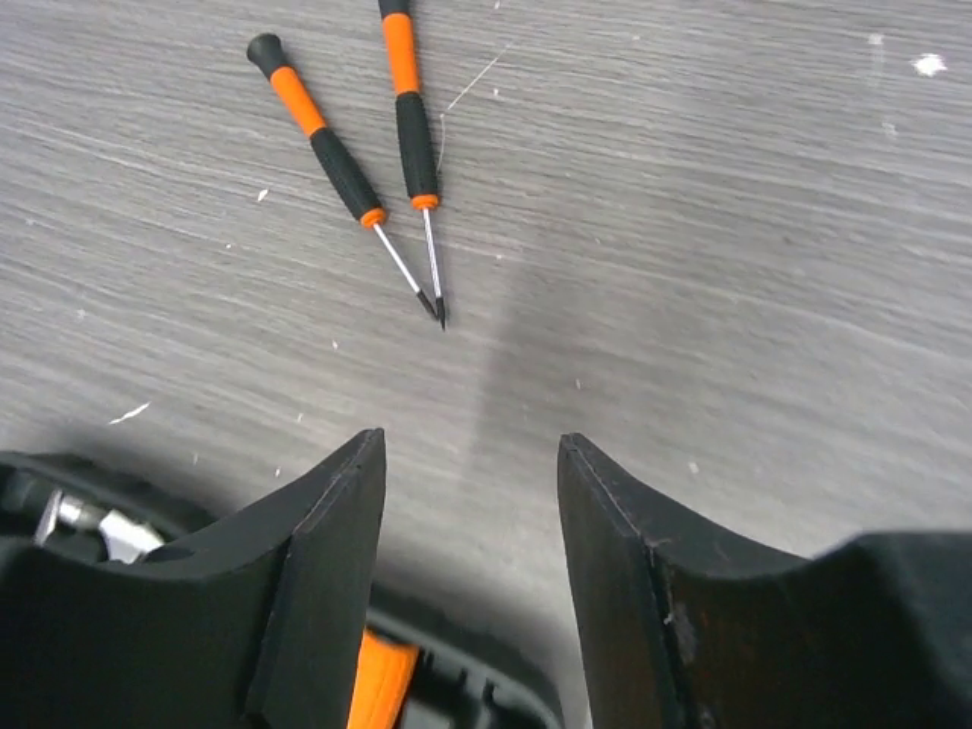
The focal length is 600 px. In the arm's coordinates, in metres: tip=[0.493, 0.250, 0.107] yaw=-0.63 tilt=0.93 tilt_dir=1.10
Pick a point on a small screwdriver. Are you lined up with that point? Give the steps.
Small screwdriver: at (265, 49)
Where the gripper would land if lowered straight down: (522, 425)
Gap right in the picture ~ -0.104 m
Gap up in the picture ~ 0.157 m
Picture right, in the arm's axes = (cos(yaw), sin(yaw)) = (cos(-0.63), sin(-0.63)) = (0.808, -0.589)
Picture up, in the arm's axes = (-sin(yaw), cos(yaw)) = (0.589, 0.808)
Move = gap right * picture right + gap up * picture up = -0.104 * (0.808, -0.589) + 0.157 * (0.589, 0.808) = (0.008, 0.188) m
Goal = tip + move = (0.493, 0.250) + (0.008, 0.188) = (0.501, 0.438) m
Length of the move = sqrt(0.008**2 + 0.188**2) = 0.188 m
Lined up (within 0.02 m)? 0.188 >= 0.02, so no
